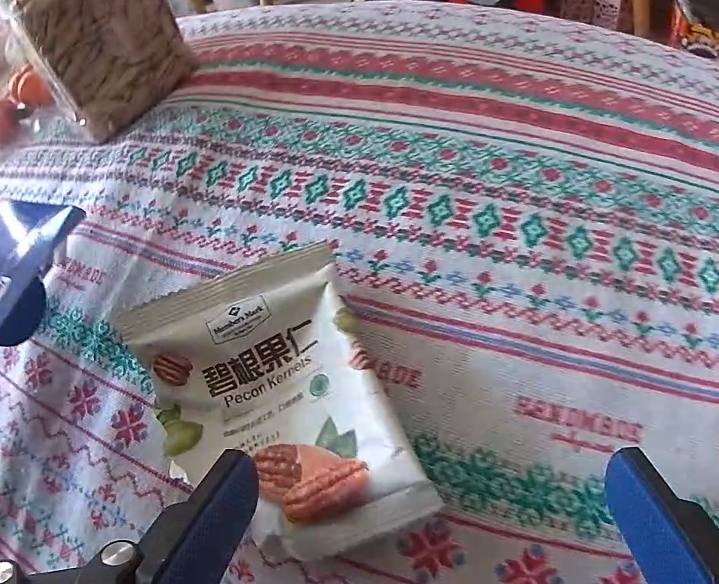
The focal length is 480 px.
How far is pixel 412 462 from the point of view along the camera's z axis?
4.33 inches

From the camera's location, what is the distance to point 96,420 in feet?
0.512

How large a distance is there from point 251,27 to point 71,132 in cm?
13.9

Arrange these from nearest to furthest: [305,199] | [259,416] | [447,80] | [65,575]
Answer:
[65,575], [259,416], [305,199], [447,80]

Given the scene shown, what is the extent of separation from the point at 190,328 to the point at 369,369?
60mm

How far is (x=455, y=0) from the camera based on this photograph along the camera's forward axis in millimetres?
786

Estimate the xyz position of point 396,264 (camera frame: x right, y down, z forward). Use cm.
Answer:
(1.3, -0.9, 16.6)

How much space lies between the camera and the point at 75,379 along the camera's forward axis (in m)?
0.165

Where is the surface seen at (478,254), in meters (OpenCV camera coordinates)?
(0.041, -0.013, 0.162)

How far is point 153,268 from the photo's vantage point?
18.6 centimetres

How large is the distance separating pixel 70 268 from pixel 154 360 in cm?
8.9

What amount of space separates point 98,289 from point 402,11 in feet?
0.776

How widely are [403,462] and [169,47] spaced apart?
26.5 cm

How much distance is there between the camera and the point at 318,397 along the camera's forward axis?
0.433 ft

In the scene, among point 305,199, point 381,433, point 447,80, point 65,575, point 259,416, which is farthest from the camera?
point 447,80

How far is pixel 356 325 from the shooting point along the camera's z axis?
15.6 centimetres

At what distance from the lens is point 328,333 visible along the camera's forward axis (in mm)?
141

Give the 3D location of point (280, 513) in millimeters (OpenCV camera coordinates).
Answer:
(-22, 57, 114)

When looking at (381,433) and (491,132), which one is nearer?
(381,433)

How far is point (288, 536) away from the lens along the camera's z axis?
111mm

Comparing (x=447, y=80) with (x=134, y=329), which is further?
(x=447, y=80)

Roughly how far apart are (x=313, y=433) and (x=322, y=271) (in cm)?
5.1
